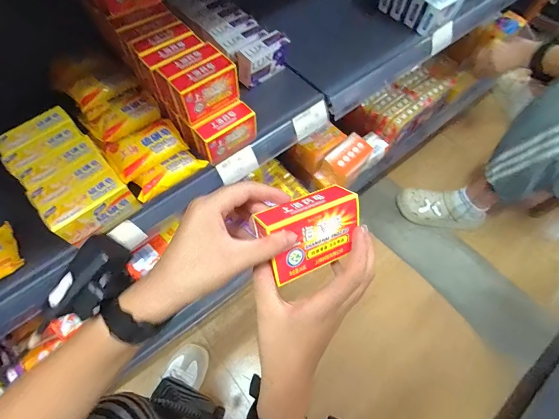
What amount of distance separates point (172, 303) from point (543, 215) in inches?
45.98

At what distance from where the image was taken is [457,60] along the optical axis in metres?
1.024

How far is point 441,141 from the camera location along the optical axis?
1.148 m

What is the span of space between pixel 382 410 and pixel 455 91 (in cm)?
93.4

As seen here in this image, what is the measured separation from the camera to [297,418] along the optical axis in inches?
10.17

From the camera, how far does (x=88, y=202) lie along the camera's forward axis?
1.326 feet

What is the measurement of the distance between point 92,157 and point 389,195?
0.838 metres

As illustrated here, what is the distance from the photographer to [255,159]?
54.1cm

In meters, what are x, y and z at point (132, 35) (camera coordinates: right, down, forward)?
(-0.219, -0.259, 0.472)

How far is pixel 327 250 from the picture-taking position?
0.289 m

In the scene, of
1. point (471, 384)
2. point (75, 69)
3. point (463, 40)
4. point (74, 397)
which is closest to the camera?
point (74, 397)

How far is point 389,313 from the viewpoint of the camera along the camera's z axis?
84.8 cm

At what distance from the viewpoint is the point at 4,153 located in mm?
438

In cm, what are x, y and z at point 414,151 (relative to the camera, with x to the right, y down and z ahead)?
(46.2, -19.9, 108.3)

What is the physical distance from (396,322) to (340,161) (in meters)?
0.454

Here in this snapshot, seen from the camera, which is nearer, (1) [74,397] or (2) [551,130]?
(1) [74,397]

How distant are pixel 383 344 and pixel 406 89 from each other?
0.700 metres

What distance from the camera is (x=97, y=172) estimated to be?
42.6 centimetres

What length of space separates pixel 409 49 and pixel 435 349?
711 mm

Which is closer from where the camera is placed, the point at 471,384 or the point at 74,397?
the point at 74,397

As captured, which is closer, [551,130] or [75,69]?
[75,69]

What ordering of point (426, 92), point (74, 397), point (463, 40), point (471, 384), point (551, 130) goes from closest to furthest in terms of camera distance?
point (74, 397) < point (551, 130) < point (471, 384) < point (426, 92) < point (463, 40)

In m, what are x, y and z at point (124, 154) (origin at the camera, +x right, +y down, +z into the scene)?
(-0.218, -0.077, 0.447)
